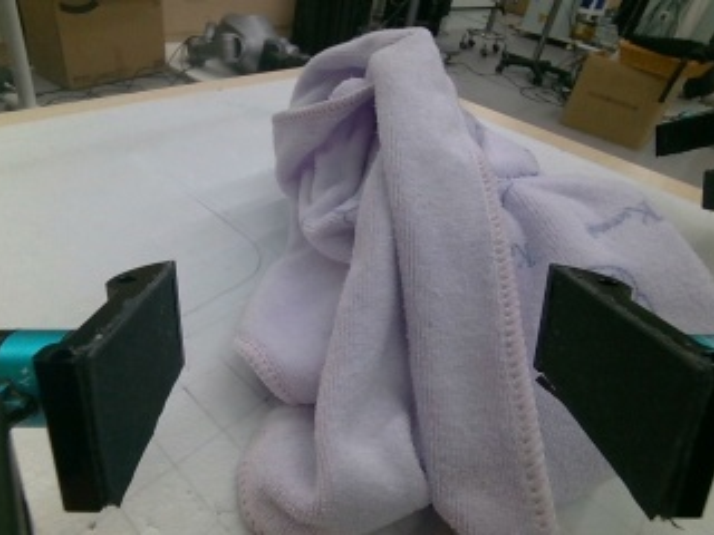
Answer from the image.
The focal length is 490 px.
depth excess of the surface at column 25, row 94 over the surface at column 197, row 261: 1.35 m
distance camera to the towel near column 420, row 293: 0.12 m
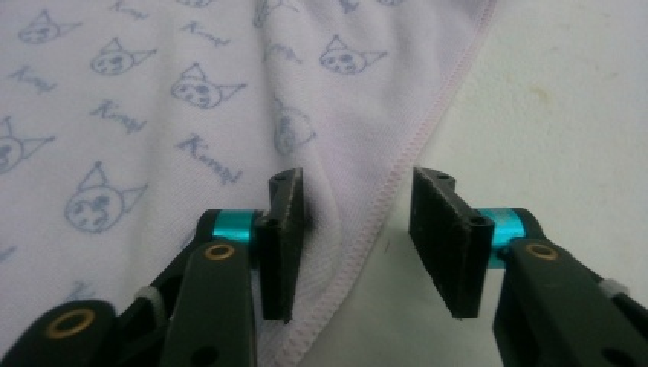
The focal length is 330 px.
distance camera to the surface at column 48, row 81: 0.15 m
